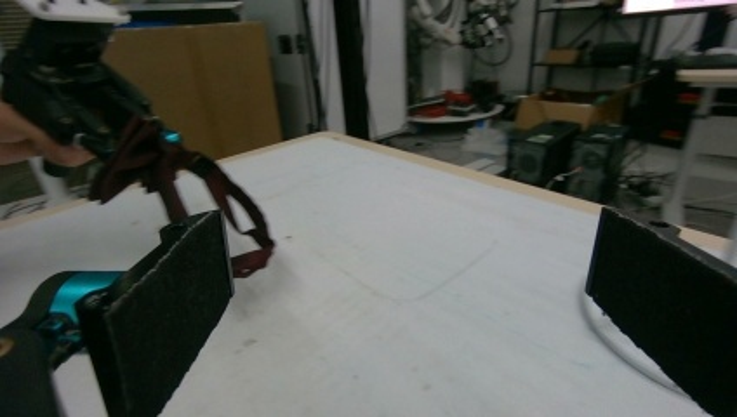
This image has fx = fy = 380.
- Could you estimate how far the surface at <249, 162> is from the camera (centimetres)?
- 64 centimetres
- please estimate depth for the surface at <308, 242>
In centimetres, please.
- 39 centimetres
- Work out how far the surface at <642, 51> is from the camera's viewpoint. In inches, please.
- 101 inches
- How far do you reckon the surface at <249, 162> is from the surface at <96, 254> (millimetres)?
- 283 millimetres
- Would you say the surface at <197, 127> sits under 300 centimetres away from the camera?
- Yes
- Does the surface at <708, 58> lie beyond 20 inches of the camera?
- Yes
